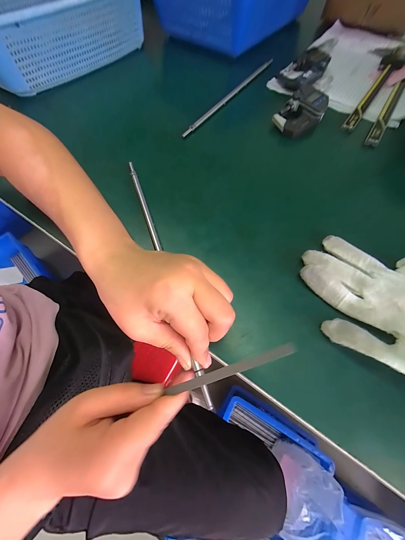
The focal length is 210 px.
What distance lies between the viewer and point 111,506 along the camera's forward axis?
10.91 inches

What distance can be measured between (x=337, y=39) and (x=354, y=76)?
11.6 centimetres

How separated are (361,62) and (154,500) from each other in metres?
0.77

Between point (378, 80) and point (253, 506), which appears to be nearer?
point (253, 506)

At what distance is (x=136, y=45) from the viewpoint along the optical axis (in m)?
0.40

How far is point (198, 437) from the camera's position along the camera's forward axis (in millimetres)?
339

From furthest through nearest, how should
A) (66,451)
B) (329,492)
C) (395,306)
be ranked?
(329,492) > (395,306) > (66,451)

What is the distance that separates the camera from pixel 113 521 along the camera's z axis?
0.28m

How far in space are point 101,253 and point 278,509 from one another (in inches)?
17.12

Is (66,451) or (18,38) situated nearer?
(66,451)

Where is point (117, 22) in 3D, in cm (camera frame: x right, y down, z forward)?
(-14.4, -41.8, 34.9)

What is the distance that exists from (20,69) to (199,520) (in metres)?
0.69

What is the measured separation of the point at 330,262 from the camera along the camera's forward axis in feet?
0.65

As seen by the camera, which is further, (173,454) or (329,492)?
(329,492)

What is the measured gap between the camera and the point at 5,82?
308 mm

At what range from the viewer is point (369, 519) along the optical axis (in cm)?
41.8

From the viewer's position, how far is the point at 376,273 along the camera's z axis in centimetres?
18.9

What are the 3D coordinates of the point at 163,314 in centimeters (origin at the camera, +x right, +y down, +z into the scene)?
(-2.6, 3.0, 13.7)

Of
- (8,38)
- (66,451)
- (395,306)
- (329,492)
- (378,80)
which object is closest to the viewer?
(66,451)

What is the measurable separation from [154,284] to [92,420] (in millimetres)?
109

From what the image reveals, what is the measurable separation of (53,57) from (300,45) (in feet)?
1.57

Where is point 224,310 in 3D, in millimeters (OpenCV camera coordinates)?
(15, 28, 141)

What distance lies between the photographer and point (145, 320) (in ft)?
0.50
